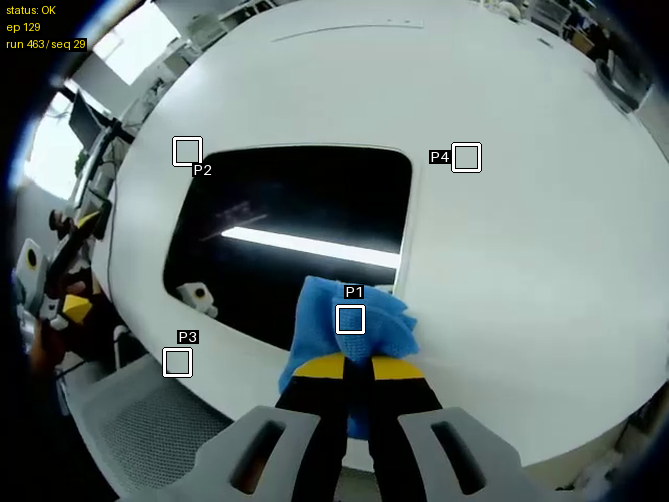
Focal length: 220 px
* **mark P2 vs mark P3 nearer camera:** mark P3
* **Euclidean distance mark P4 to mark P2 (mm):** 332
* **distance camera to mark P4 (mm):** 147
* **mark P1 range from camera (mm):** 102
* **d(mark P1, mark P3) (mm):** 205
